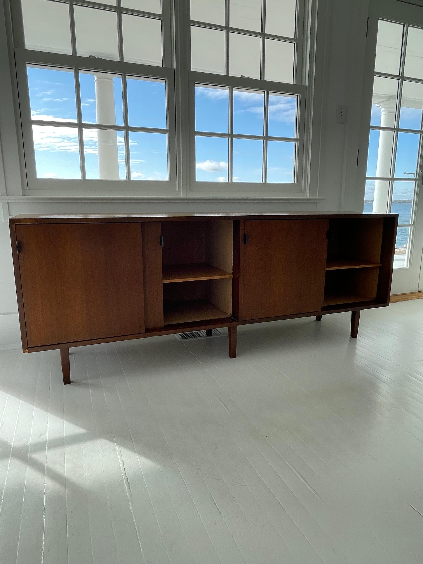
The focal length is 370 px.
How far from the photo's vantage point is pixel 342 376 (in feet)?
6.27

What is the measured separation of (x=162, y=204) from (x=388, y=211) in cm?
208

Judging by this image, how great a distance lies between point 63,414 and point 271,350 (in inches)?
47.8

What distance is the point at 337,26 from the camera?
2.67m

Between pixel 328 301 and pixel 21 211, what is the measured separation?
75.1 inches

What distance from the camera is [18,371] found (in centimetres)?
193

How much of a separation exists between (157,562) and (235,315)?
50.6 inches

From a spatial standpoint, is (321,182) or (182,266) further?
(321,182)

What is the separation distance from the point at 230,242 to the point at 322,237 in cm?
54

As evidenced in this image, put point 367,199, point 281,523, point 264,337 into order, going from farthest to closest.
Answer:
point 367,199 > point 264,337 > point 281,523

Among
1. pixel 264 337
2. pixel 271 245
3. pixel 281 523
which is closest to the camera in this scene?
pixel 281 523

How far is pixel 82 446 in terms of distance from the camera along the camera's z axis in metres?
1.34

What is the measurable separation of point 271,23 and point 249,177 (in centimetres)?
105

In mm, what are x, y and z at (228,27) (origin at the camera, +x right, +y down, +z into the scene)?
(112, -1663, 2424)

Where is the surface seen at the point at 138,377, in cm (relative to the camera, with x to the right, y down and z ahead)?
(-37, 49, 189)

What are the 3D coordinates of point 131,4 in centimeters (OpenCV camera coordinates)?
(-47, -165, 220)

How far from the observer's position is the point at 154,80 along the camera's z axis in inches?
90.7

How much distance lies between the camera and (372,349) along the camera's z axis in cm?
227

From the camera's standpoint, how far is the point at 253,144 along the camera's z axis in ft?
8.63

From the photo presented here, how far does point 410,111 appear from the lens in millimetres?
3180

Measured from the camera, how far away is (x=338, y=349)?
227 cm

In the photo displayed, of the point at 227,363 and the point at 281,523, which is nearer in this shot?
the point at 281,523

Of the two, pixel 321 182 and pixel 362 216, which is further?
pixel 321 182
